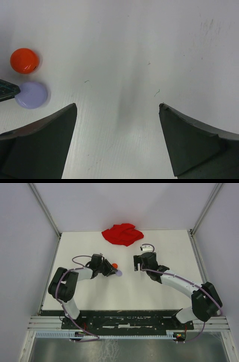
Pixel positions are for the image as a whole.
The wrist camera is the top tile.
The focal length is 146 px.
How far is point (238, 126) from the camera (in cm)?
26.8
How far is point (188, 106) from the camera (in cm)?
27.3
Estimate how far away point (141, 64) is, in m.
0.282
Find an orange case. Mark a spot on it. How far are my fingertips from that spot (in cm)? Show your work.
Where the fingertips would meet: at (117, 106), depth: about 14.9 cm
Orange case: at (24, 61), depth: about 26.4 cm
Ahead = object depth - fingertip depth = 26.4 - 14.9 = 11.5 cm
Right of the fingertips: about -17.2 cm
Down from the fingertips: about -7.0 cm
Straight-line distance = sqrt(ahead^2 + right^2 + down^2) = sqrt(11.5^2 + (-17.2)^2 + (-7.0)^2) = 21.8 cm
